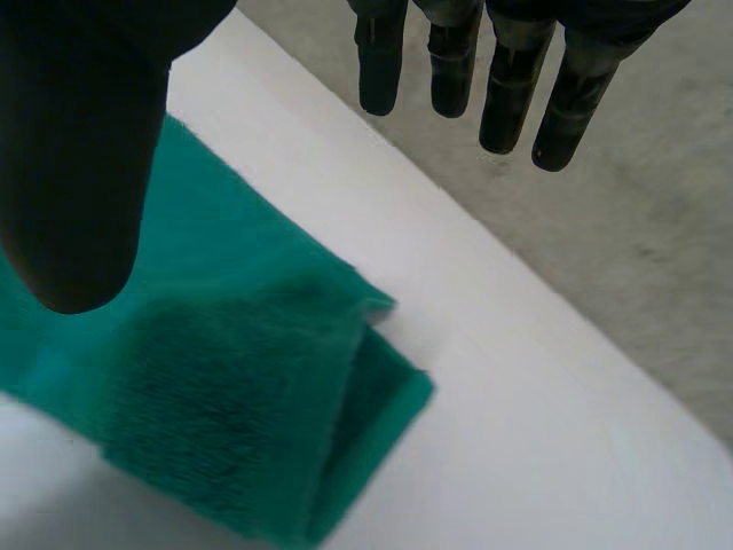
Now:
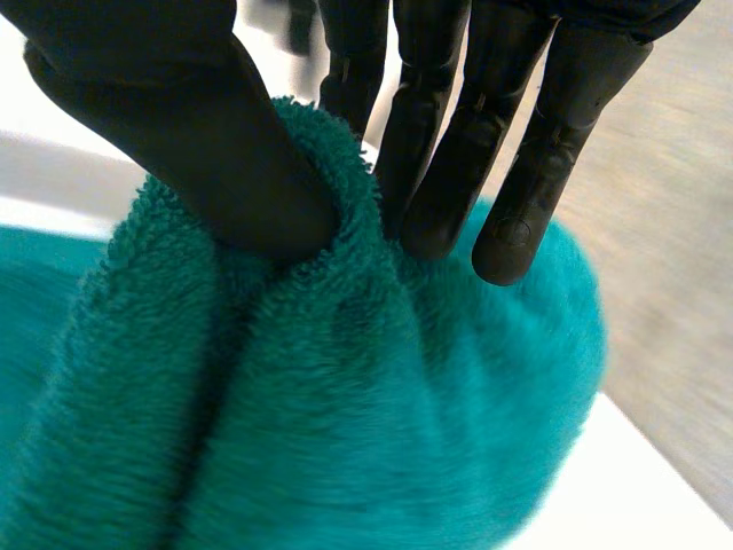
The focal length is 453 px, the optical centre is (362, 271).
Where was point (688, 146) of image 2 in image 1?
out of view
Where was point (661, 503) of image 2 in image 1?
[403, 192]
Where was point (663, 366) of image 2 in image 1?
[419, 96]
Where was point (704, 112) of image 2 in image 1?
out of view
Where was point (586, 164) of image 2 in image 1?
out of view
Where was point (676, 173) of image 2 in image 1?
out of view
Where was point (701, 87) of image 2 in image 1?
out of view
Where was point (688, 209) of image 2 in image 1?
out of view
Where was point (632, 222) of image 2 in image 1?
out of view
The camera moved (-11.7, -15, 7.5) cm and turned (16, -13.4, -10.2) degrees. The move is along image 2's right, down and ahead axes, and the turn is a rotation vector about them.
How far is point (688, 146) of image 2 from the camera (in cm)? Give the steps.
In image 1: out of view, so can't triangulate
Depth by eye ≈ 54.6 cm
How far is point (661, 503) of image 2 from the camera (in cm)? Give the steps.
In image 1: (403, 192)
Lens distortion: small
With the camera's turn undone = (403, 192) rotated by (-16, 13.4, 10.2) degrees = (516, 337)
Parallax in y = 337 − 503 = -166 px
Pixels from centre = 337 − 271 = 66 px
Depth = (focal length × move down − pixels from centre × move ahead) ÷ parallax = (453 × (-15) − 66 × 7.5) ÷ (-166) = (-6795 − 495) ÷ (-166) = -7290 ÷ (-166) = 43.9 cm
